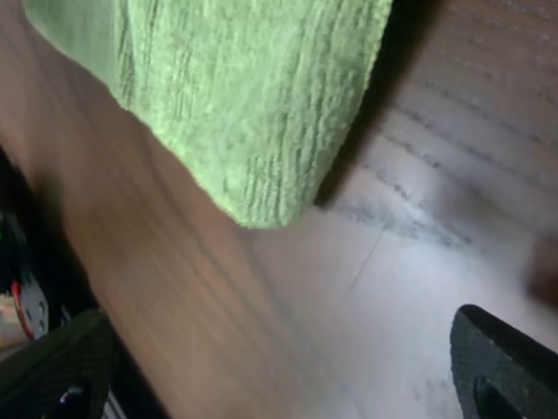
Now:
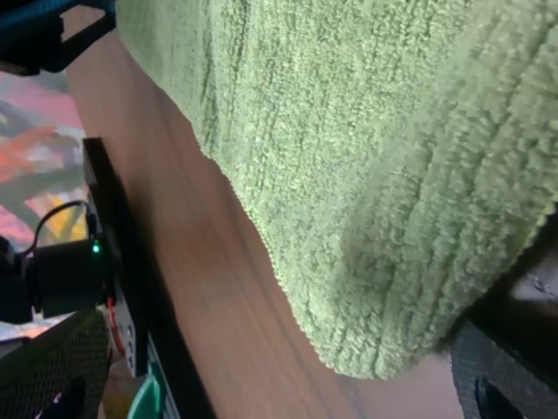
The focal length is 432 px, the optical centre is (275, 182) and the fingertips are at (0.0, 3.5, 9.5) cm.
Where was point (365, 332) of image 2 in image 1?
[269, 178]
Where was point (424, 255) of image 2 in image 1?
[304, 101]
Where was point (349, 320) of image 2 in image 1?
[257, 172]
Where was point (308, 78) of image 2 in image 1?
[216, 20]
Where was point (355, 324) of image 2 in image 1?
[262, 173]
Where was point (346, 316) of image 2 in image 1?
[255, 170]
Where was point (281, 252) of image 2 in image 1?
[200, 159]
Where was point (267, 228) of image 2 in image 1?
[185, 150]
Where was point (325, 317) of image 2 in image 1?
[239, 180]
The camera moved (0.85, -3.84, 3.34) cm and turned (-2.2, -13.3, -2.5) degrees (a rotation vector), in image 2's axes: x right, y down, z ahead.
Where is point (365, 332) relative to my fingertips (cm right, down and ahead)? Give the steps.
In image 1: (269, 178)
Lens distortion: small
Corrected for the turn = (269, 178) rotated by (2.2, 13.3, 2.5) degrees = (371, 163)
Shift in y = 163 − 332 = -169 px
Pixels from centre = 163 − 182 = -19 px
Depth = (focal length × move down − pixels from centre × move ahead) ÷ shift = (432 × (-3.84) − (-19) × 3.34) ÷ (-169) = (-1658.88 − (-63.46)) ÷ (-169) = -1595.42 ÷ (-169) = 9.4 cm
Right of the camera = (x − centre x) × depth ÷ focal length = (365 − 275) × 9.4 ÷ 432 = 2.0 cm
Down from the camera = (y − centre y) × depth ÷ focal length = (332 − 182) × 9.4 ÷ 432 = 3.3 cm
From the fingertips = (right, down, depth) − fingertips = (2.0, 3.3, 9.4) − (0.0, 3.5, 9.5) = (2.0, -0.2, -0.1) cm
Between the fingers? yes
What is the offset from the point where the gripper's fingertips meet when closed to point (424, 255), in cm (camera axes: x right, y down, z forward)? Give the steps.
In image 1: (304, 101)
Lens distortion: small
Corrected for the turn = (304, 101) rotated by (2.2, 13.3, 2.5) degrees = (413, 83)
Shift in y = 83 − 255 = -172 px
Pixels from centre = 83 − 182 = -99 px
Depth = (focal length × move down − pixels from centre × move ahead) ÷ shift = (432 × (-3.84) − (-99) × 3.34) ÷ (-172) = (-1658.88 − (-330.66)) ÷ (-172) = -1328.22 ÷ (-172) = 7.7 cm
Right of the camera = (x − centre x) × depth ÷ focal length = (424 − 275) × 7.7 ÷ 432 = 2.7 cm
Down from the camera = (y − centre y) × depth ÷ focal length = (255 − 182) × 7.7 ÷ 432 = 1.3 cm
From the fingertips = (right, down, depth) − fingertips = (2.7, 1.3, 7.7) − (0.0, 3.5, 9.5) = (2.7, -2.2, -1.8) cm
Between the fingers? no
